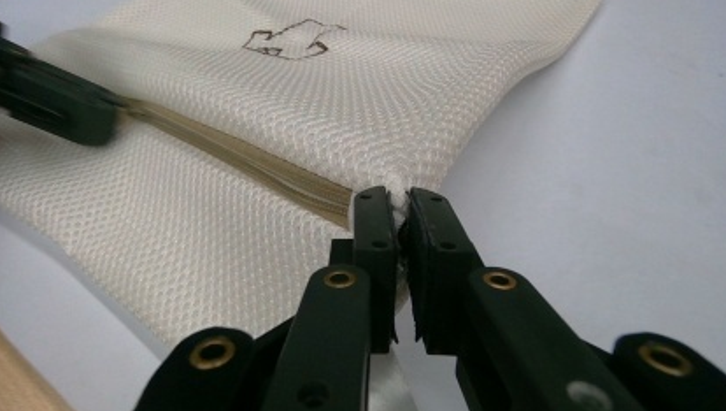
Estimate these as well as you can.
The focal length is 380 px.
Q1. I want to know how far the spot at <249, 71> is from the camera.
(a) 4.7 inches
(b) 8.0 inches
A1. b

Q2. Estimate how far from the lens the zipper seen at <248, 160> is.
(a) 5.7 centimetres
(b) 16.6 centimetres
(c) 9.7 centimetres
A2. b

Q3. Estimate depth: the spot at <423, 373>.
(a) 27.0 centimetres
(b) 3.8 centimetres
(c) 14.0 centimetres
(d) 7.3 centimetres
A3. c

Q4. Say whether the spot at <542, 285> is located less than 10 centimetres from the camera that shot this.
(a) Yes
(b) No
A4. b

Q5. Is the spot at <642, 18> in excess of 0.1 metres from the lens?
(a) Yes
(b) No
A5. a

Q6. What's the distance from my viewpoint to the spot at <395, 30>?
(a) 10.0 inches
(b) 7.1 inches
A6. a

